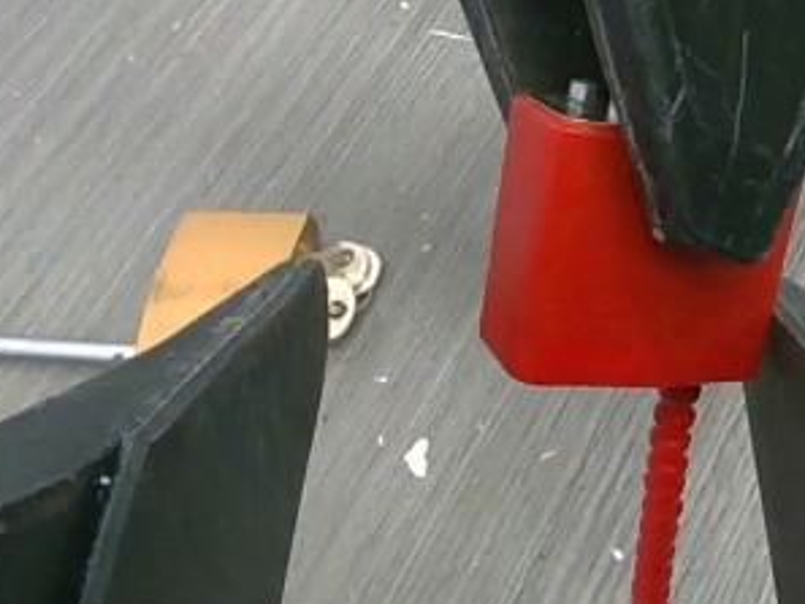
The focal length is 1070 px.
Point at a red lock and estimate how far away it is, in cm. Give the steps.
Pixel: (594, 302)
Edge pixels: (495, 235), (782, 276)
Size in pixels = √((782 − 495)² + (276 − 235)²) = 290 px
Real size ≈ 3.3 cm
Distance = focal length × real size ÷ size in pixels = 1070 × 3.3 ÷ 290 = 12.2 cm
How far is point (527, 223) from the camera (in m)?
0.115
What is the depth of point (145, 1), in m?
0.420
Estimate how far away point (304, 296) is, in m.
0.131
